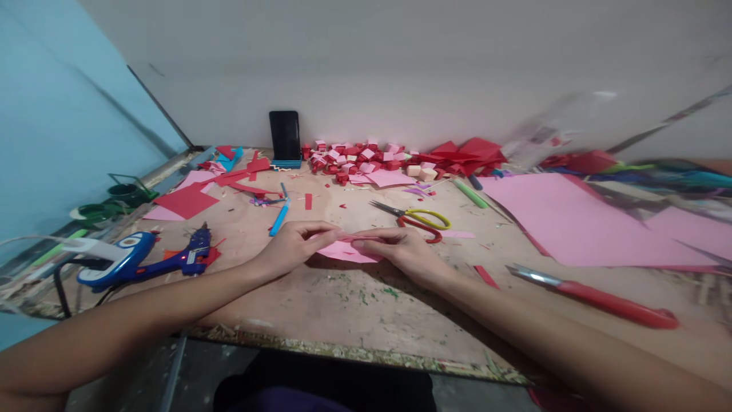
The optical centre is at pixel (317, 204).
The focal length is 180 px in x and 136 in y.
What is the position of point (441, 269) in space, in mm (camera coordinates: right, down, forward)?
(152, 105, 221)

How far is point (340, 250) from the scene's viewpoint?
26.9cm

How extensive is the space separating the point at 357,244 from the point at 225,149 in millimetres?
549

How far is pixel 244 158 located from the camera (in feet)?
1.861

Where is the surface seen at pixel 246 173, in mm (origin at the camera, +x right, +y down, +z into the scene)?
(-195, -116, 507)

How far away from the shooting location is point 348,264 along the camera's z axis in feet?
0.970

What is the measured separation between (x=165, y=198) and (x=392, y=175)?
575 millimetres

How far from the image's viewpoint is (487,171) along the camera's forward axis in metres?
0.497

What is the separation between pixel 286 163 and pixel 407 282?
461 mm

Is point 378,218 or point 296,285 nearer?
point 296,285

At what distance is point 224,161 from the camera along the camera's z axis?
21.64 inches

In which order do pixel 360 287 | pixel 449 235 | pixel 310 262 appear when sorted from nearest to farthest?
pixel 360 287, pixel 310 262, pixel 449 235

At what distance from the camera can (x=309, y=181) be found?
474mm

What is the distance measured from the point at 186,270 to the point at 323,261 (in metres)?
0.216

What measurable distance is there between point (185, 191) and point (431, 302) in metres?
0.576

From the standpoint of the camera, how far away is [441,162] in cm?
48.2

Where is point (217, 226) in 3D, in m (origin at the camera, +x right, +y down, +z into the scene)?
(-0.199, 0.058, 0.364)

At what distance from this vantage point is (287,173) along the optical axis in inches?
19.80

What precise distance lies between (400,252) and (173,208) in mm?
472

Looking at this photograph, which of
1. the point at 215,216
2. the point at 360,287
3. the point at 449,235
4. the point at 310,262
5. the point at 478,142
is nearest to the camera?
the point at 360,287

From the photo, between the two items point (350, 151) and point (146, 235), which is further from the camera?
point (350, 151)

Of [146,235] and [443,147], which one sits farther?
[443,147]

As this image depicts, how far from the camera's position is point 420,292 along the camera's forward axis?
26.3 cm
